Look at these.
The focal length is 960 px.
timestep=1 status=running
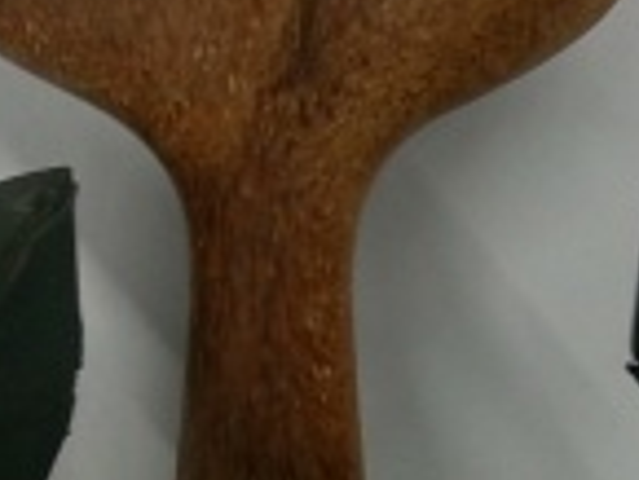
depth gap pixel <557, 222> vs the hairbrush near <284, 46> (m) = 0.053
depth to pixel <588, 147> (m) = 0.130
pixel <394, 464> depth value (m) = 0.126
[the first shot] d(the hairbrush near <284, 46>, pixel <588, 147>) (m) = 0.066
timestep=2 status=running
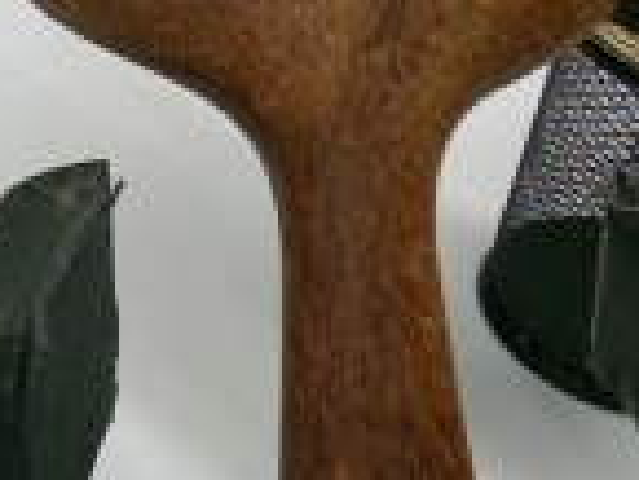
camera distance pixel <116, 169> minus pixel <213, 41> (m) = 0.219
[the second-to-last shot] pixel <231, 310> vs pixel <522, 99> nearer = pixel <231, 310>
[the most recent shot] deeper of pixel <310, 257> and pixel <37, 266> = pixel <310, 257>
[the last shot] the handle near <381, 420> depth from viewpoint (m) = 0.098
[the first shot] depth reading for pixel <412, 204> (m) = 0.127
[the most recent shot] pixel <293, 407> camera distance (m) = 0.101
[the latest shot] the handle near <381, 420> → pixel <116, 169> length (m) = 0.238
